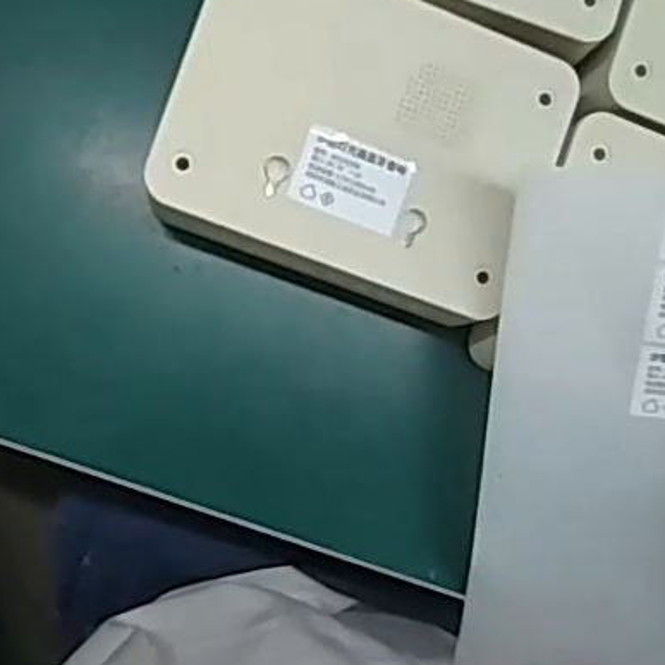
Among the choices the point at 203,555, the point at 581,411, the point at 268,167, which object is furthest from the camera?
the point at 203,555

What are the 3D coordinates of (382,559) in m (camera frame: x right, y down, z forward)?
(0.021, 0.095, 0.412)

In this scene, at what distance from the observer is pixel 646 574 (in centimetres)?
40.5

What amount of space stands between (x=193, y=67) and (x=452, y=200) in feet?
0.34

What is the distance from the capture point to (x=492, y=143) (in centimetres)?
36.4

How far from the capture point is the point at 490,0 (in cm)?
36.4

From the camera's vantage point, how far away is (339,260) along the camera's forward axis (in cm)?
36.2

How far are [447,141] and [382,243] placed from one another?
44 millimetres

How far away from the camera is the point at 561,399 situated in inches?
15.73

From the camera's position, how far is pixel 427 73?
36.2cm

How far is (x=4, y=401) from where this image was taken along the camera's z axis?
401 mm

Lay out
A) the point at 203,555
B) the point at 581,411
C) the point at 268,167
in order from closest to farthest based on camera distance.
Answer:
1. the point at 268,167
2. the point at 581,411
3. the point at 203,555

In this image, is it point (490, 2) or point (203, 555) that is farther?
point (203, 555)

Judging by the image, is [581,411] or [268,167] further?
[581,411]

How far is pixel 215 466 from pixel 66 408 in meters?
0.06

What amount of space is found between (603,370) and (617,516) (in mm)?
66

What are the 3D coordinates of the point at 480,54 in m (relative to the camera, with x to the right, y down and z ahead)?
(0.054, -0.102, 0.363)

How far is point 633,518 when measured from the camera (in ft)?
1.30

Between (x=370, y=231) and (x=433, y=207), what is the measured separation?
0.085 feet

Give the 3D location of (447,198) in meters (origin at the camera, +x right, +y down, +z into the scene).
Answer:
(0.043, -0.049, 0.364)

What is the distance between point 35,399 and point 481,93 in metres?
0.21

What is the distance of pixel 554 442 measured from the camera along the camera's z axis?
1.337 ft

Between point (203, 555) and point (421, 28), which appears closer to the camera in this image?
point (421, 28)
